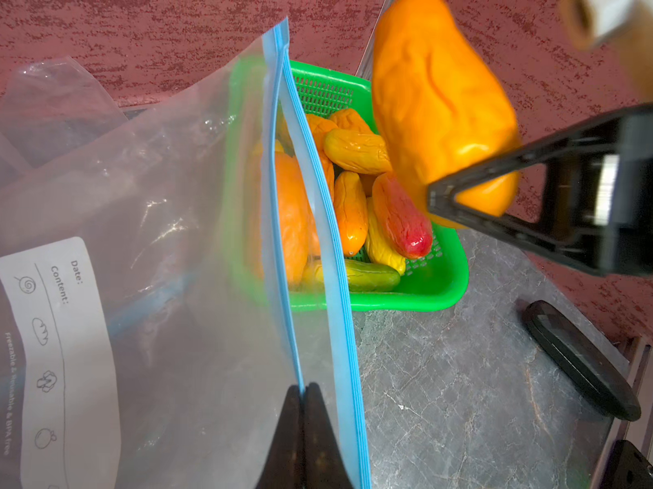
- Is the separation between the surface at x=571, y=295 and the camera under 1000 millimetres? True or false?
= True
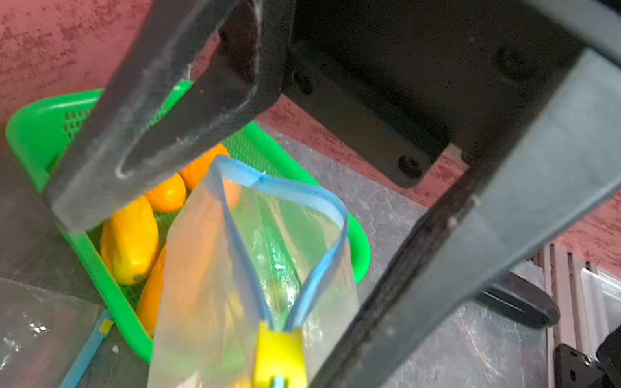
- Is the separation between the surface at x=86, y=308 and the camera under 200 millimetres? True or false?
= False
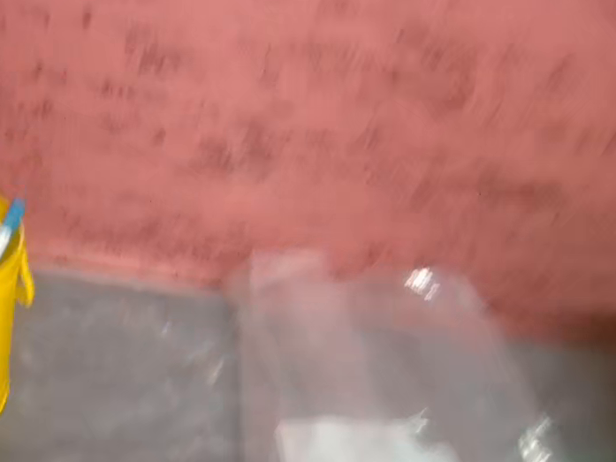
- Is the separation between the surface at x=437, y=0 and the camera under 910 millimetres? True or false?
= True
